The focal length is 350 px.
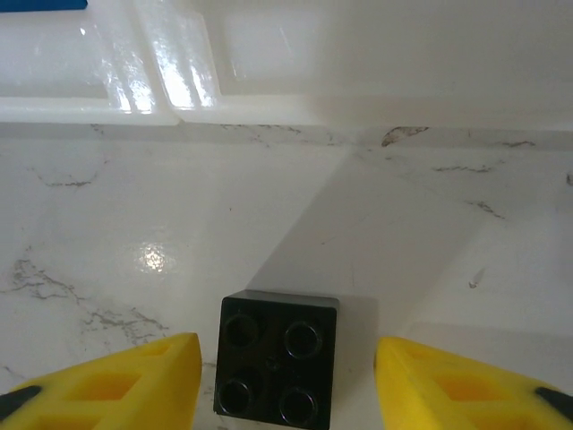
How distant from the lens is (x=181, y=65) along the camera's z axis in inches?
3.14

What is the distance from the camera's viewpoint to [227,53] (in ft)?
0.255

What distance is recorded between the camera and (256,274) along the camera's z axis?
0.115m

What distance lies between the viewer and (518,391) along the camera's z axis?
6.3cm

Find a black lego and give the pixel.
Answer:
(276, 370)

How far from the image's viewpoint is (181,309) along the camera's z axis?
0.119m

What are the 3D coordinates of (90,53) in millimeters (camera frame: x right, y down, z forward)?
(-47, -39, 84)

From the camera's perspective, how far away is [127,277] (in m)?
0.123

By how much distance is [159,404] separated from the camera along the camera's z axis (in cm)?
6.7

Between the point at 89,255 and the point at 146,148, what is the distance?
44 millimetres

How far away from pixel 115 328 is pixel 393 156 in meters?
0.111

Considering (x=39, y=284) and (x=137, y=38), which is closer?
(x=137, y=38)

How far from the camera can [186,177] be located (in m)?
0.123

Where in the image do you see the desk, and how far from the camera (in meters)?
[134,224], 0.125 meters

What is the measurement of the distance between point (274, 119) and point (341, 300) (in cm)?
5.8

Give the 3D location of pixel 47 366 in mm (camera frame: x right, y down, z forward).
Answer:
(-86, 54, 126)

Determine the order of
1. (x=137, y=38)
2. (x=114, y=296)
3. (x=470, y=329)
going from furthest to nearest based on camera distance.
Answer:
(x=114, y=296) → (x=470, y=329) → (x=137, y=38)

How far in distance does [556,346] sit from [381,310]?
0.158ft

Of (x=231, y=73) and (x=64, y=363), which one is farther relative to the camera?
(x=64, y=363)
